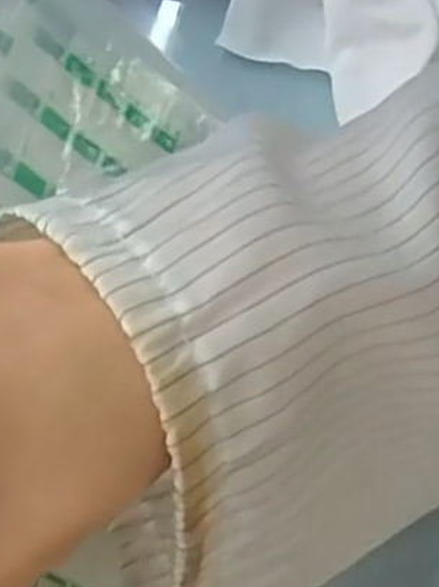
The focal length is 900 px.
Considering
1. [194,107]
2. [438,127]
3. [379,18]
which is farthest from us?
[379,18]

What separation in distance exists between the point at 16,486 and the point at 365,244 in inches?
3.34

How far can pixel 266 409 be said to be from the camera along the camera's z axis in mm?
175

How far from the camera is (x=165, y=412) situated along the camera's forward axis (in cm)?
16.3

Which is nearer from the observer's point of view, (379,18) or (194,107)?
(194,107)

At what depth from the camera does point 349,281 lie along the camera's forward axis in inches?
7.10

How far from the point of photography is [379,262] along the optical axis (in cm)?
18.6

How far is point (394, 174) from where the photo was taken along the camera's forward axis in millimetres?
207

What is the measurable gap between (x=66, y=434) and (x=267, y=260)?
0.166 feet

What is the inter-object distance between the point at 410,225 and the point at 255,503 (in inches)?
2.64

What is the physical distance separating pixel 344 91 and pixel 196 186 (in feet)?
0.627

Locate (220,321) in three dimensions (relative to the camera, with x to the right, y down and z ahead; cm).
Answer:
(0.0, 0.5, 16.9)

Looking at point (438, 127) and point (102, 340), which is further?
point (438, 127)

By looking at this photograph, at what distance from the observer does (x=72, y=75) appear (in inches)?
10.56

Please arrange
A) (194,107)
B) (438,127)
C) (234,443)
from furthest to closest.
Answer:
(194,107) → (438,127) → (234,443)

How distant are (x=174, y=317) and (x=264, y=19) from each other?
23.9 centimetres

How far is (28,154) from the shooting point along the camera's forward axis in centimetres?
25.3

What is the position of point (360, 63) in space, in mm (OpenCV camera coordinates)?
(58, -94, 361)

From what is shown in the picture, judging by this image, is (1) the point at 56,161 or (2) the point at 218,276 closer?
(2) the point at 218,276

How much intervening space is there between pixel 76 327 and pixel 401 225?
0.075 m

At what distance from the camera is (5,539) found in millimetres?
158

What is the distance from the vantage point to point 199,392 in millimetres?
166

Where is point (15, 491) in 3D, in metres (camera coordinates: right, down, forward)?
(-0.035, 0.033, 0.155)
